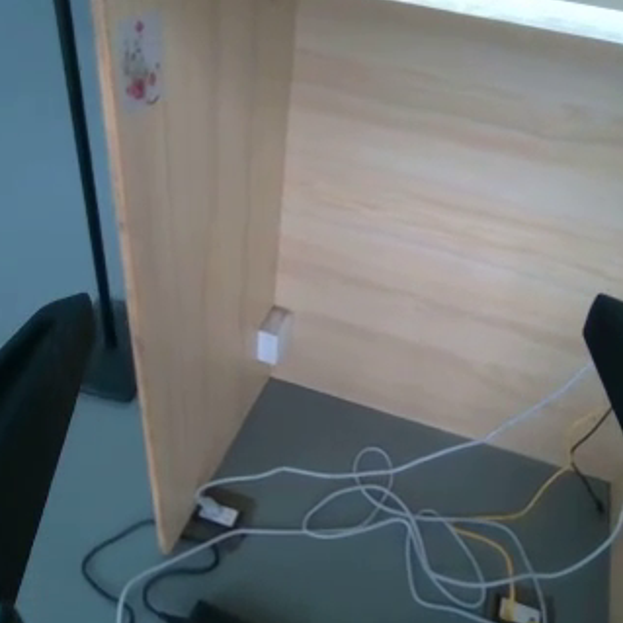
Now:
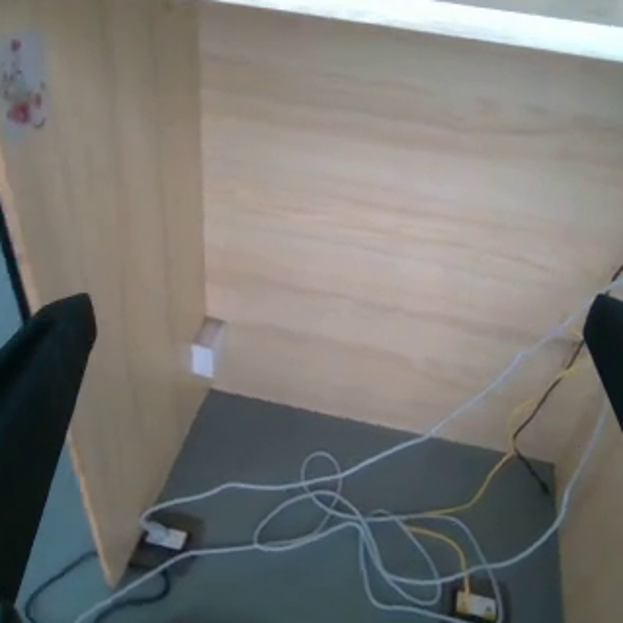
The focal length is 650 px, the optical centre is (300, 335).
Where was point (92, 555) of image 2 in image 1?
[149, 522]
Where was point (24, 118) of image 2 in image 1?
[139, 94]
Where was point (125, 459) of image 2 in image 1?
[189, 433]
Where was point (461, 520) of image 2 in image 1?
[510, 528]
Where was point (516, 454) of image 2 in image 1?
[573, 468]
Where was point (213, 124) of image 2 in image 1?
[300, 116]
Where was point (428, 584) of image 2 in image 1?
[473, 587]
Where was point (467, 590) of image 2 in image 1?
[512, 598]
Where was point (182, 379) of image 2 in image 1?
[246, 365]
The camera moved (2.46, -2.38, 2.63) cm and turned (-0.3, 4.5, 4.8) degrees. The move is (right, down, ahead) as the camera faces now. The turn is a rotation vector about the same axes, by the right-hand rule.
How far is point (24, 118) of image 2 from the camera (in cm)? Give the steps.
In image 1: (139, 94)
Lens distortion: small
Corrected for the turn = (139, 94) rotated by (0.3, -4.5, -4.8) degrees = (63, 101)
Parallax in x = 63 − 24 = 39 px
Pixels from centre = 63 − 300 = -237 px
Depth = (focal length × move right − pixels from centre × move ahead) ÷ parallax = (650 × 2.46 − (-237) × 2.63) ÷ 39 = (1599 − (-623.31)) ÷ 39 = 2222.31 ÷ 39 = 57.0 cm
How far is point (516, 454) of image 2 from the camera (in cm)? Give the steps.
In image 1: (573, 468)
Lens distortion: small
Corrected for the turn = (573, 468) rotated by (0.3, -4.5, -4.8) degrees = (524, 440)
Parallax in y = 440 − 454 = -14 px
Pixels from centre = 440 − 335 = 105 px
Depth = (focal length × move down − pixels from centre × move ahead) ÷ parallax = (650 × (-2.38) − 105 × 2.63) ÷ (-14) = (-1547 − 276.15) ÷ (-14) = -1823.15 ÷ (-14) = 130.2 cm
